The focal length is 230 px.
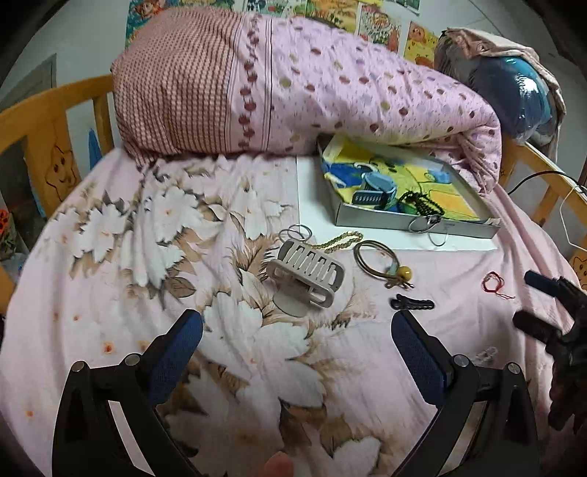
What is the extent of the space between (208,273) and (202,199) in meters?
0.132

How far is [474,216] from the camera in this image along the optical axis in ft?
1.166

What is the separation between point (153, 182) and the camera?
0.290 meters

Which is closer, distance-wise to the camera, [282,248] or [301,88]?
[282,248]

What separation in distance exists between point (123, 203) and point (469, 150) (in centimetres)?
73.7

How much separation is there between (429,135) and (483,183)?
22.1cm

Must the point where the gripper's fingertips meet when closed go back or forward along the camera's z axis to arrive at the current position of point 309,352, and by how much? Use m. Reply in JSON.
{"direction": "forward", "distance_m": 0.036}

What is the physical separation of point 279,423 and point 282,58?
462 millimetres

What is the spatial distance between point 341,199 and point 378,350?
7.02 inches

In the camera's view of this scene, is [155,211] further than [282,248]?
Yes

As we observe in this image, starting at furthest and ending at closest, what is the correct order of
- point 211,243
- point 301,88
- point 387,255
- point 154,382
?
point 301,88, point 387,255, point 211,243, point 154,382

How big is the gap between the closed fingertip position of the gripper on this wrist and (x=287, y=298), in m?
0.071

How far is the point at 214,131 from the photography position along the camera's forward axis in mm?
321

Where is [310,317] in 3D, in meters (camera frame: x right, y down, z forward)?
(0.014, 0.061, 0.189)

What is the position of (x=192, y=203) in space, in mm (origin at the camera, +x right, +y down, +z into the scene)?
(-136, -59, 276)

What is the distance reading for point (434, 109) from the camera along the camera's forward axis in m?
0.316

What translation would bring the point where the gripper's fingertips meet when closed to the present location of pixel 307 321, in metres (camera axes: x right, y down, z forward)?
(0.012, 0.029, 0.056)

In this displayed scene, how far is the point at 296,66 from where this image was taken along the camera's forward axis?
0.291 meters

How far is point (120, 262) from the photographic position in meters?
0.177

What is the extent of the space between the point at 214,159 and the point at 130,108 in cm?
19.6

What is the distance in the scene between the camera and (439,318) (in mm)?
196

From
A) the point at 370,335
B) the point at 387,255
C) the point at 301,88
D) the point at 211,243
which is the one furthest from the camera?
the point at 301,88

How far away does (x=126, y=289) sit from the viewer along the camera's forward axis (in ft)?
0.515

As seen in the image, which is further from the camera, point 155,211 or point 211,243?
point 155,211

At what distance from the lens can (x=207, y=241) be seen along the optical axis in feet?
0.762

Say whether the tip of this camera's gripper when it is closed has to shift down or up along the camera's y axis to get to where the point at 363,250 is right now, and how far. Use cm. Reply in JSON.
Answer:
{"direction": "up", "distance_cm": 3.1}

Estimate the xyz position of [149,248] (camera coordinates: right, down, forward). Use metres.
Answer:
(-0.155, 0.001, 0.204)
